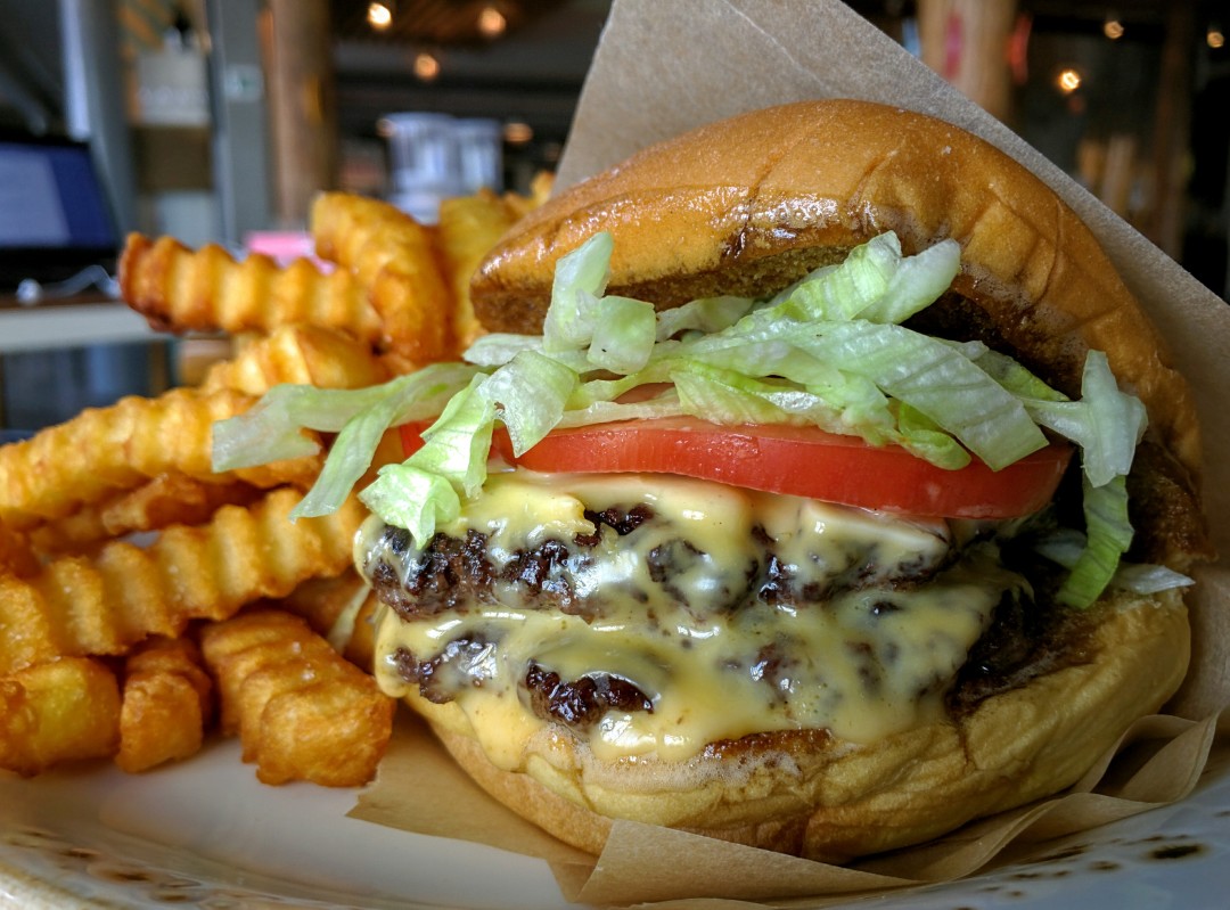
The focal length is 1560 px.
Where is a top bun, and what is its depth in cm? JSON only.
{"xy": [831, 210], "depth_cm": 20.1}
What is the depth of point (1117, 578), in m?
0.234
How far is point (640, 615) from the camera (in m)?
0.209
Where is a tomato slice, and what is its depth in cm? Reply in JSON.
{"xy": [796, 466], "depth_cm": 20.4}
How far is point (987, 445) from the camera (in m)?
0.205
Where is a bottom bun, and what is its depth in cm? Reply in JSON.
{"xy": [857, 776], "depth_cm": 20.3}
